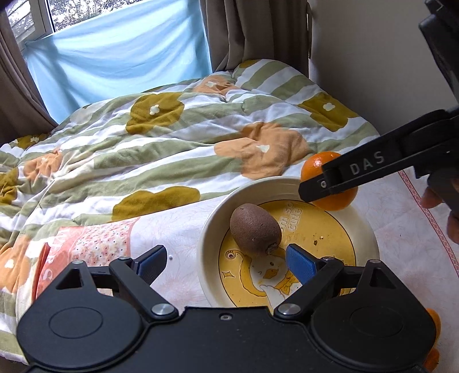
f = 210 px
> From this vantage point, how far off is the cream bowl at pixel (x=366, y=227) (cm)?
21.1 centimetres.
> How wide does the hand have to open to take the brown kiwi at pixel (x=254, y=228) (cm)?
5.1 centimetres.
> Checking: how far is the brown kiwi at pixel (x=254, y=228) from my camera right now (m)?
0.221 metres.
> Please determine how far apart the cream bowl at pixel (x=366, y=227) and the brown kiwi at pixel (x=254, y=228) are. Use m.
0.135 metres.
